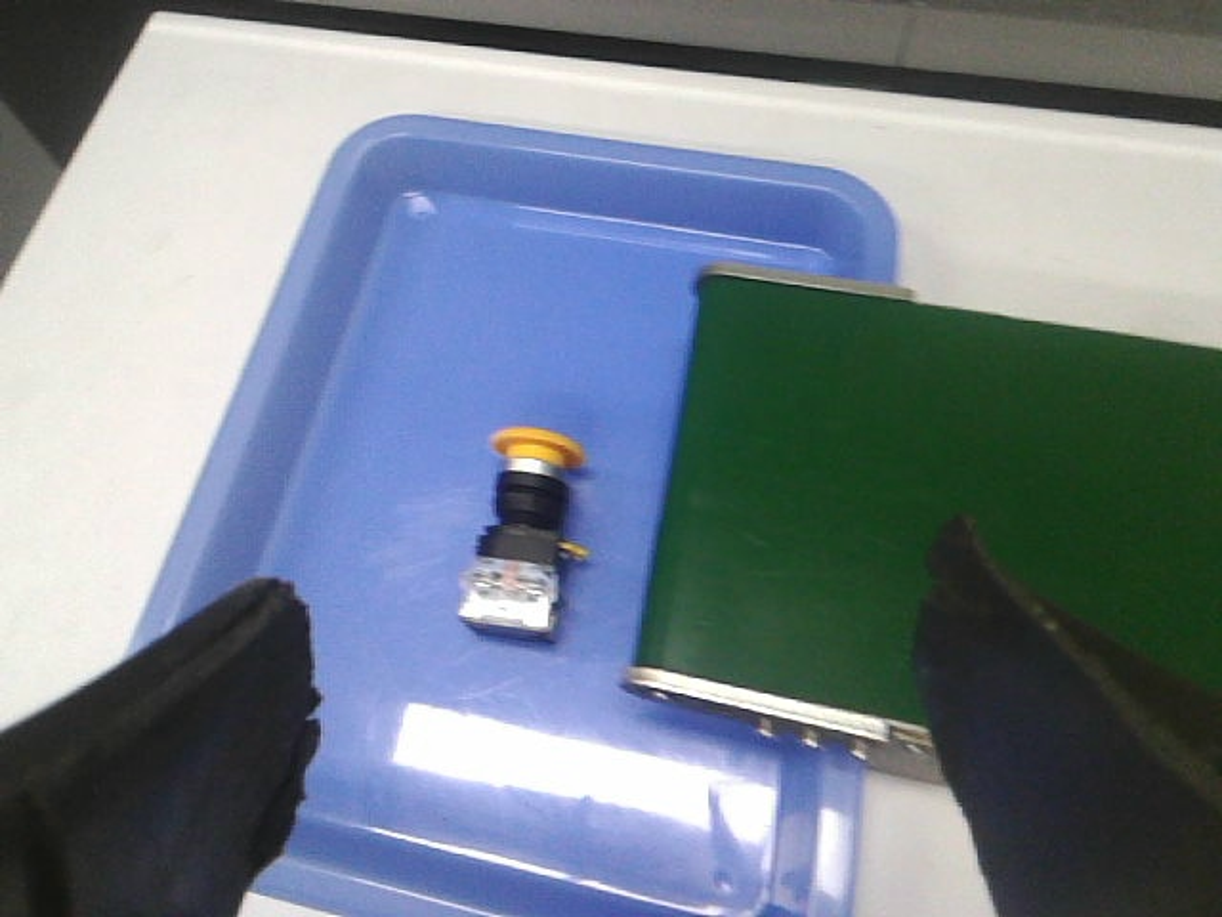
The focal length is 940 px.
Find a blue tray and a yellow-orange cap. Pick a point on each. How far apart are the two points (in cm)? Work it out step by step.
Blue tray: pixel (489, 277), depth ≈ 43.2 cm
Yellow-orange cap: pixel (541, 444), depth ≈ 36.4 cm
Difference across the image ≈ 8.0 cm
Depth difference = 43.2 - 36.4 = 6.8 cm
Straight-line distance = √(difference across the image² + depth difference²) = √(8.0² + 6.8²) = 10.5 cm
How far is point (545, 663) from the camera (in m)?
0.355
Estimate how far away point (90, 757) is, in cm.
7.2
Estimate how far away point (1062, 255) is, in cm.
42.6
